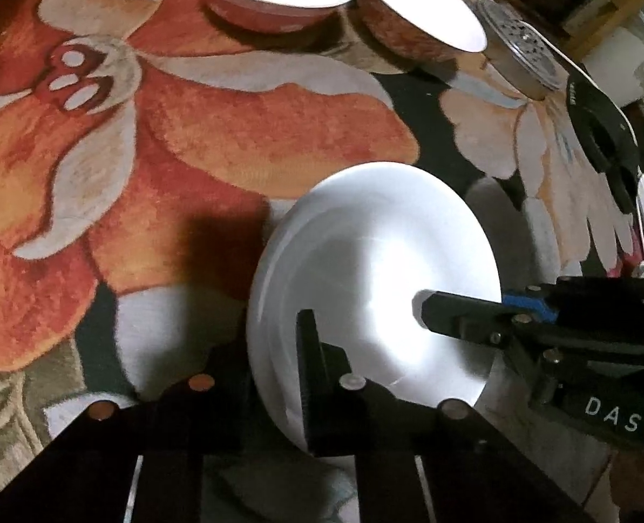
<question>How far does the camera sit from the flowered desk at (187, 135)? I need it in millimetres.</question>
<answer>Somewhere near 152 mm.</answer>
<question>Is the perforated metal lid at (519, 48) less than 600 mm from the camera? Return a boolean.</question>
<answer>True</answer>
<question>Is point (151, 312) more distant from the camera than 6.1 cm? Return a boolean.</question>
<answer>True</answer>
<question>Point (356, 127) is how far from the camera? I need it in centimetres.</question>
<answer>Approximately 19.1 cm.</answer>
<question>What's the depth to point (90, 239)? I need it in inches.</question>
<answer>It's 4.9 in away.</answer>
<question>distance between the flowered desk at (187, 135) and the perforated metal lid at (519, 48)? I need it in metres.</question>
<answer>Estimated: 0.343 m.</answer>
